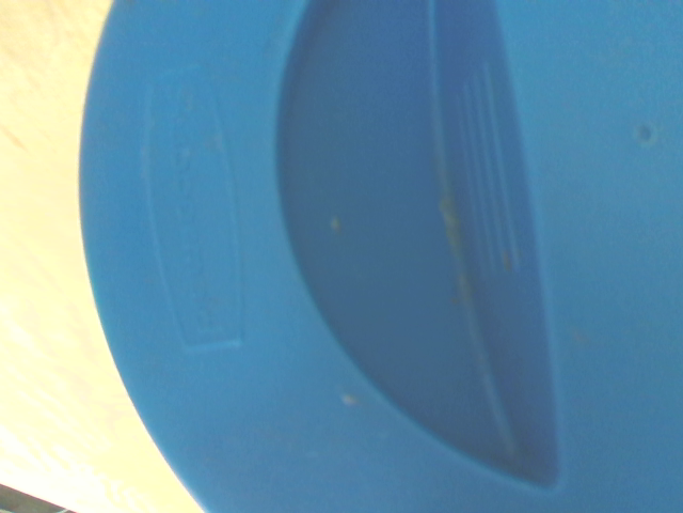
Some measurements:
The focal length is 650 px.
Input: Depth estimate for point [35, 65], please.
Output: 0.279m
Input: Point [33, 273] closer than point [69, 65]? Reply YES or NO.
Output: NO
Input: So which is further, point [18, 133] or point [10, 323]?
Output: point [10, 323]
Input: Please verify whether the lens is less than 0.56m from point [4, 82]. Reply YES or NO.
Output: YES
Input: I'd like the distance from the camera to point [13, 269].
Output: 0.353m
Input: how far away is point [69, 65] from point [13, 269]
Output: 0.129m
